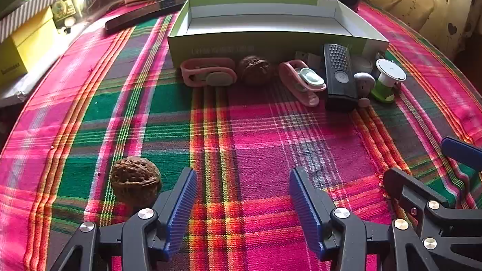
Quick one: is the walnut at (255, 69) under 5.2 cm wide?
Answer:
Yes
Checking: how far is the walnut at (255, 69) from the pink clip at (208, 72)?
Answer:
4.0 cm
